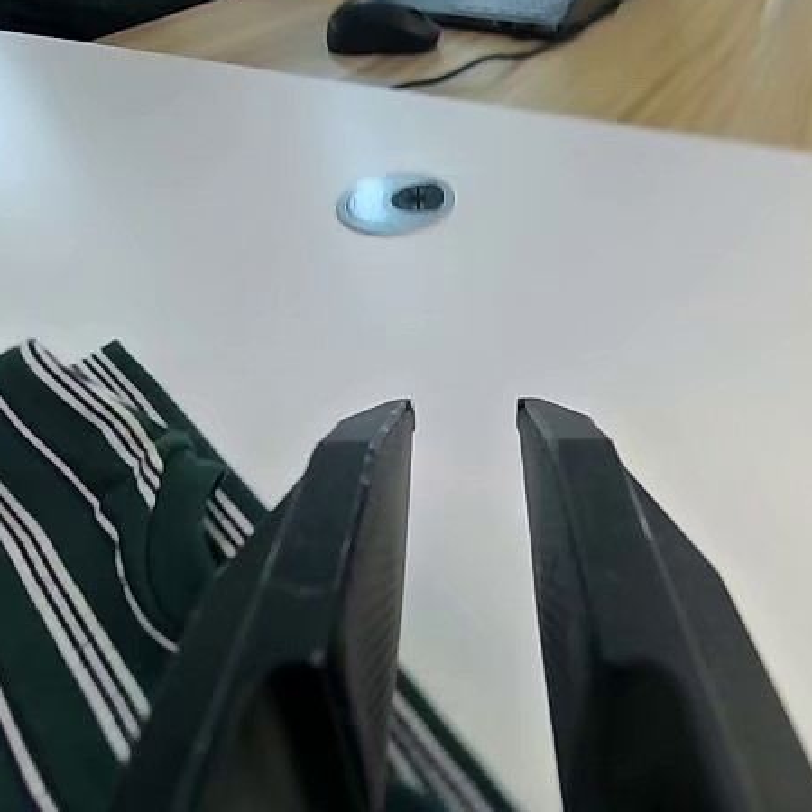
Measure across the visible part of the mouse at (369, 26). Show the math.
Actual size ~ 9.1 cm
Edge pixels: (327, 26), (437, 26)
Size in pixels = 437 - 327 = 110 px
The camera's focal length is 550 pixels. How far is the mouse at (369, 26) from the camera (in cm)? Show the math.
Distance from the camera = focal length * actual size / size in pixels = 550 * 9.1 / 110 = 45.5 cm
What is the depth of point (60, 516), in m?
0.161
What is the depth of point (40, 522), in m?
0.160
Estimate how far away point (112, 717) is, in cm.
12.5
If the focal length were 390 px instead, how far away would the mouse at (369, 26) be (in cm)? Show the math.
Distance from the camera = focal length * actual size / size in pixels = 390 * 9.1 / 110 = 32.3 cm
